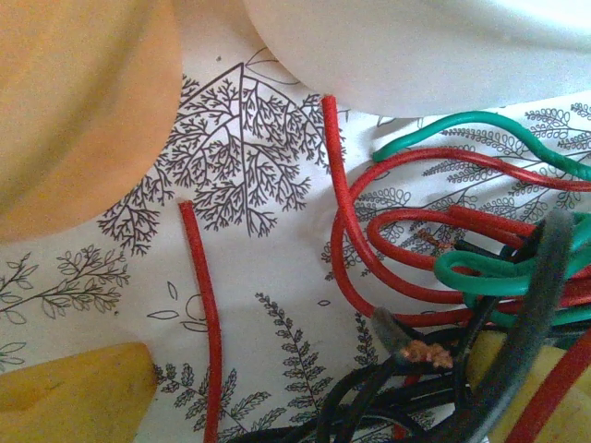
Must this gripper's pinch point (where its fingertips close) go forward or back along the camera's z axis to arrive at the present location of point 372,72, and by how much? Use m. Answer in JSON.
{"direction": "back", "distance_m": 0.027}

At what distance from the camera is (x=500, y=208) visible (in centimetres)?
10.7

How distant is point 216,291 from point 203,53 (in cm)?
6.5

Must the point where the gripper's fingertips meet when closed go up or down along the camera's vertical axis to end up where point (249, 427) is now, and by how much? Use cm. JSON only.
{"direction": "down", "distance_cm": 2.1}

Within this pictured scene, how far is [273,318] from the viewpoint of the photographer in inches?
3.85

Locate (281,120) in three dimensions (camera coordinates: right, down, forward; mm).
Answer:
(-5, -28, 100)

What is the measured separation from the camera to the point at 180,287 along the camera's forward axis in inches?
3.75

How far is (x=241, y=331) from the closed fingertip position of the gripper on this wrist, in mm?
18

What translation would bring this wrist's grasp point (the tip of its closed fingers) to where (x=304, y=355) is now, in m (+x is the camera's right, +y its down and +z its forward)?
(0.000, 0.002, 0.005)

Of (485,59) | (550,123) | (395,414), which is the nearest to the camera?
(485,59)

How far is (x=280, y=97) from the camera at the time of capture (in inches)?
3.96

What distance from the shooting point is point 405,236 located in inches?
4.07

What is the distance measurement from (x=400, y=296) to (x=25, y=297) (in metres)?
0.099

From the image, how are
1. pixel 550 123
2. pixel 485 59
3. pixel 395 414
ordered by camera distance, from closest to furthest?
pixel 485 59, pixel 395 414, pixel 550 123

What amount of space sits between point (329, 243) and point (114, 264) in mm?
57

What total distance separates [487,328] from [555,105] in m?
0.073

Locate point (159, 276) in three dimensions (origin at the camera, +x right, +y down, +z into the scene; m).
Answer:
(-0.037, 0.014, 0.095)

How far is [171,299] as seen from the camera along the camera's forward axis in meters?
0.095

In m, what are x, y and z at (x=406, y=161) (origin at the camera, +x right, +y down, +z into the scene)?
(0.031, -0.018, 0.103)

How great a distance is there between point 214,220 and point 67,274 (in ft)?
0.131

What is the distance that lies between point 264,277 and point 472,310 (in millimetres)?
54

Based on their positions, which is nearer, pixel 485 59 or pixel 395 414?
pixel 485 59

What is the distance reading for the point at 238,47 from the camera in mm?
100

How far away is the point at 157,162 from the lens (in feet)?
0.314

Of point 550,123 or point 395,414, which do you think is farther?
point 550,123

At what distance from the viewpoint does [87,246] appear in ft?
0.304

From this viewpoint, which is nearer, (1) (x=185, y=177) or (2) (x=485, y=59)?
(2) (x=485, y=59)
